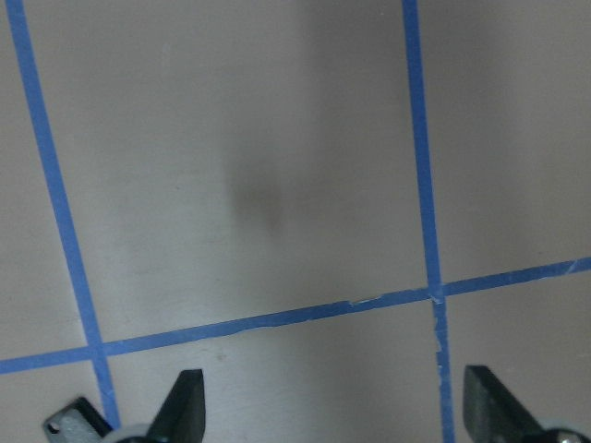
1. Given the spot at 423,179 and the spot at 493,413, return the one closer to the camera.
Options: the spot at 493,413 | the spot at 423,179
the spot at 493,413
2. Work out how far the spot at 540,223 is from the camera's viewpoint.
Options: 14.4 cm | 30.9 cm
30.9 cm
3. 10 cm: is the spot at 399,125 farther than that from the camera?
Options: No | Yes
Yes
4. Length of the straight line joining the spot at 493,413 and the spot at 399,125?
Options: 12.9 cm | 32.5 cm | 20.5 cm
20.5 cm
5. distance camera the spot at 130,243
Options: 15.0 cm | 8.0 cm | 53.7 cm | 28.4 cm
28.4 cm
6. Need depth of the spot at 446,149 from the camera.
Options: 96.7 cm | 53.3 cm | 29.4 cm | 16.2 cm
29.4 cm
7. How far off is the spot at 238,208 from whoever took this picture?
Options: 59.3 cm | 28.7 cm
28.7 cm
